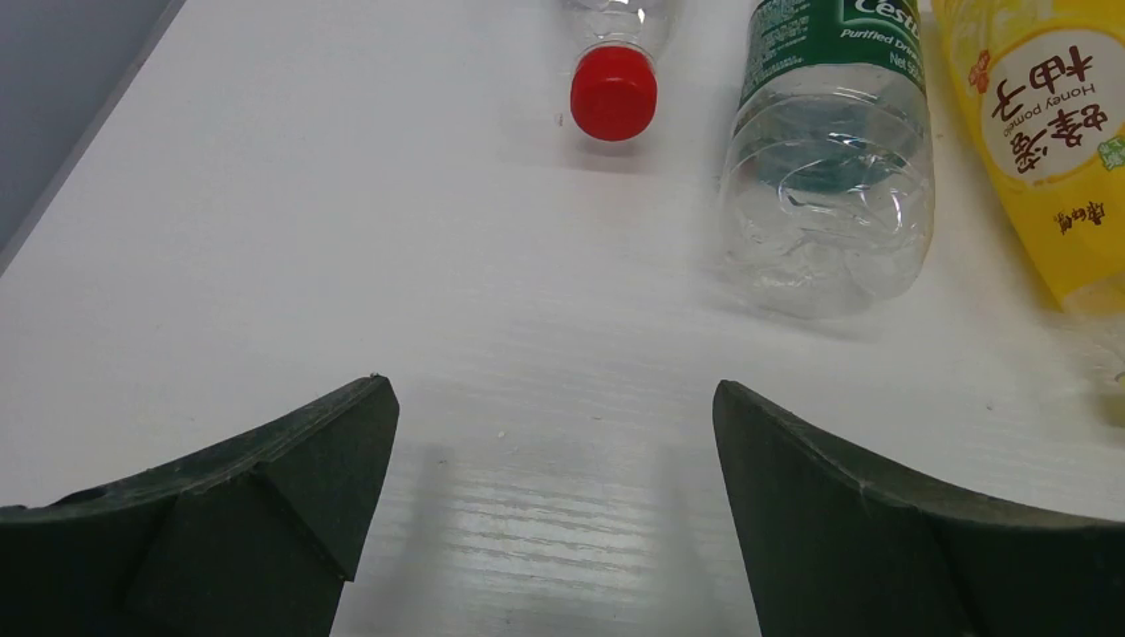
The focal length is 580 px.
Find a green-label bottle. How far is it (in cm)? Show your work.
Pixel: (829, 186)
Edge pixels: (725, 159), (930, 159)
Span in the image = 930 - 725 = 205 px
Physical span ≈ 6.2 cm
Distance = focal length · physical span / span in the image = 580 · 6.2 / 205 = 17.5 cm
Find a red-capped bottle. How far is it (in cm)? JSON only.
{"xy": [613, 90], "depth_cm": 20.7}
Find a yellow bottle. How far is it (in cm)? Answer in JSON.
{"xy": [1048, 146], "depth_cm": 19.7}
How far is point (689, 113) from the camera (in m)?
0.256
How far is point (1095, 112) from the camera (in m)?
0.189
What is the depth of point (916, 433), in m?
0.192
